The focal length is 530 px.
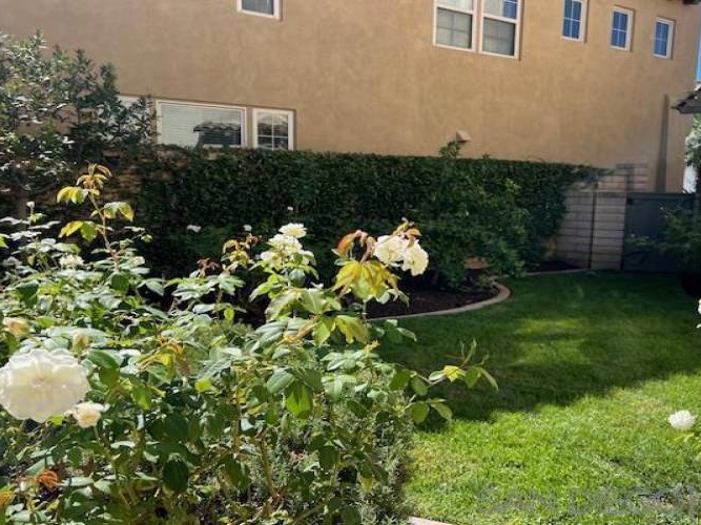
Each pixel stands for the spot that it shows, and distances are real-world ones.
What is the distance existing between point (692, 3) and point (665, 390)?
13578 millimetres

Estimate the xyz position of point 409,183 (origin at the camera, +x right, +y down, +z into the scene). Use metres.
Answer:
(1.06, -1.42, 9.53)

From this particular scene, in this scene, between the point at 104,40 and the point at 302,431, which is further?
the point at 104,40

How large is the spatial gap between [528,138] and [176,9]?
8013 millimetres

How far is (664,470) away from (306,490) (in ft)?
8.40

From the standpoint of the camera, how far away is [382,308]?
24.2 feet

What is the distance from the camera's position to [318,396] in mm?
2185

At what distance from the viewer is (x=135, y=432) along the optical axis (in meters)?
1.69

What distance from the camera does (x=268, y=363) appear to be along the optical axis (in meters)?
1.77

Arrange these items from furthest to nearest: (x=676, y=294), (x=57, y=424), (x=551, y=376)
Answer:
(x=676, y=294) → (x=551, y=376) → (x=57, y=424)

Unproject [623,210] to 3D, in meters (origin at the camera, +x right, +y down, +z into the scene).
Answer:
(5.49, -1.05, 10.49)

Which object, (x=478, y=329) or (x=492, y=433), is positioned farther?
(x=478, y=329)

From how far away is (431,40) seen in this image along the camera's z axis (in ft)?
36.5

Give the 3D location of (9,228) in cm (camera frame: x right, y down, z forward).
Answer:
(-458, -46, 737)

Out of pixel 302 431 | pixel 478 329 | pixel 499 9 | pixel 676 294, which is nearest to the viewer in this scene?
pixel 302 431

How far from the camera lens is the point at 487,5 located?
38.1 ft

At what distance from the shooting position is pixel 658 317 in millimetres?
6950

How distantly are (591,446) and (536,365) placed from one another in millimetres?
1588

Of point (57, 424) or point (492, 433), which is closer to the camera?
point (57, 424)

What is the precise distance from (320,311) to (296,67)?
9.13 meters

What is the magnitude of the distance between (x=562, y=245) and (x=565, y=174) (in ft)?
5.01

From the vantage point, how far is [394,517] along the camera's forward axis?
270cm

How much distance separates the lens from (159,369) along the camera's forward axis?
166 cm
